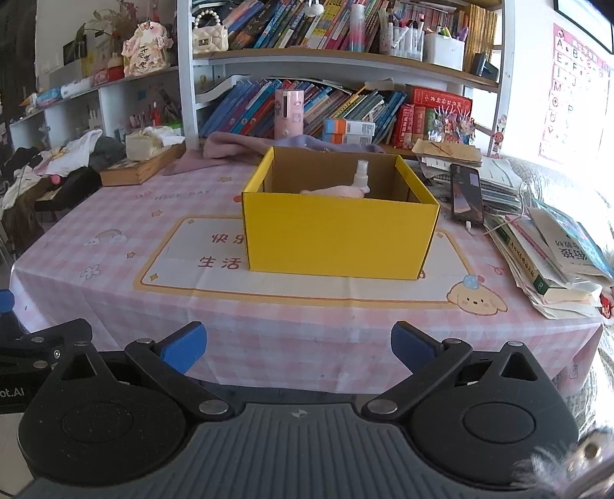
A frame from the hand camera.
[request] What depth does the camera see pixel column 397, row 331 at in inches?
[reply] Roughly 4.8 in from the viewpoint.
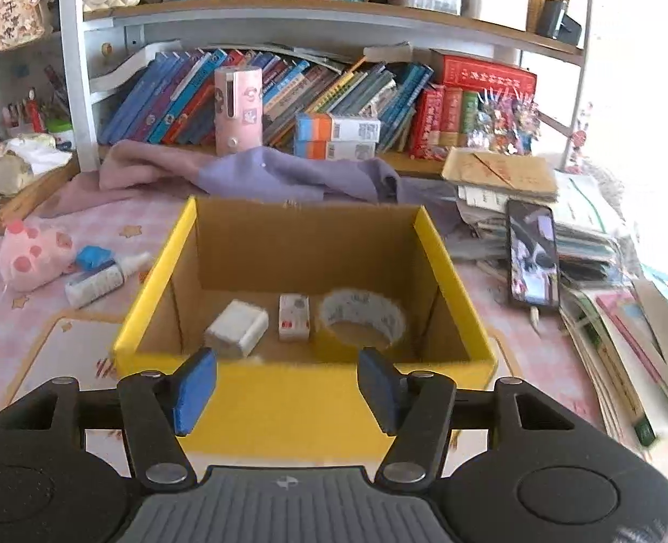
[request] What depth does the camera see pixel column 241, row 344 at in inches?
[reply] Roughly 14.1 in from the viewpoint.
